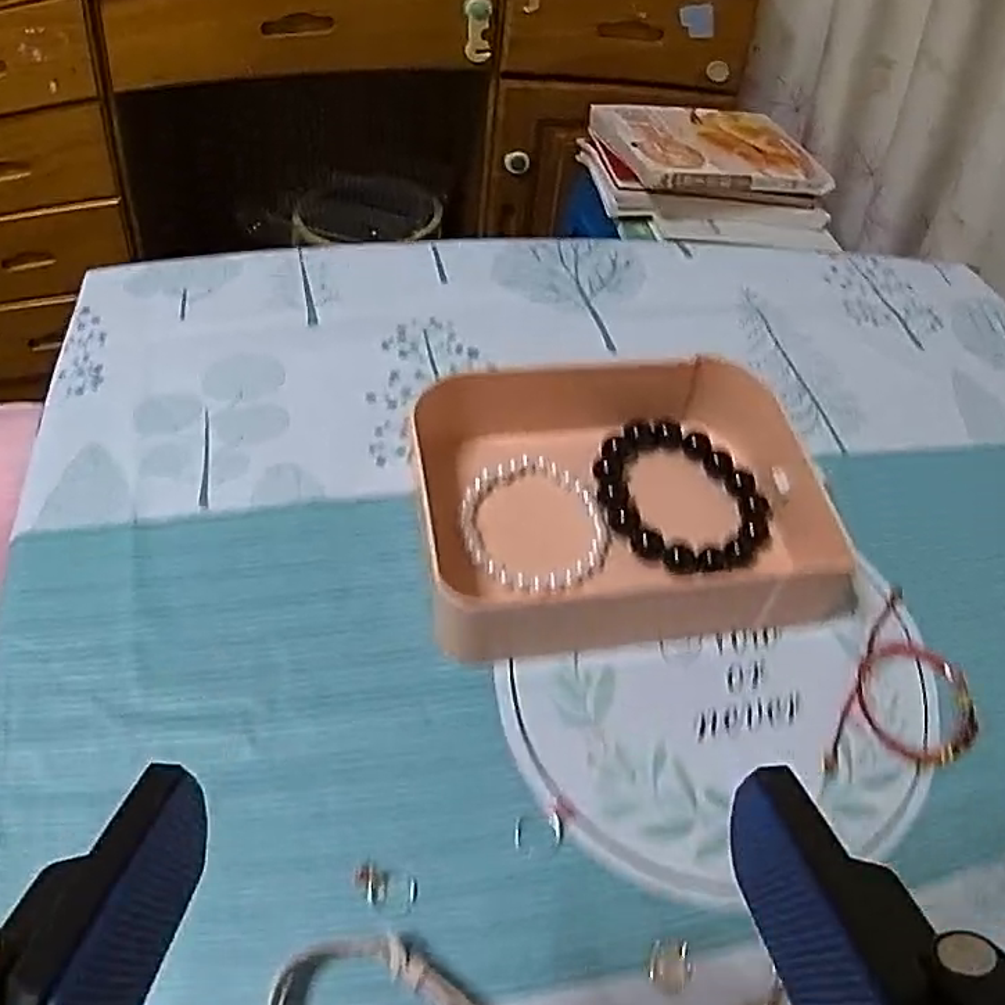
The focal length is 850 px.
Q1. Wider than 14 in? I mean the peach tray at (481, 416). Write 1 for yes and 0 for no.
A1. 0

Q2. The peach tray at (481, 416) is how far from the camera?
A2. approximately 41.2 cm

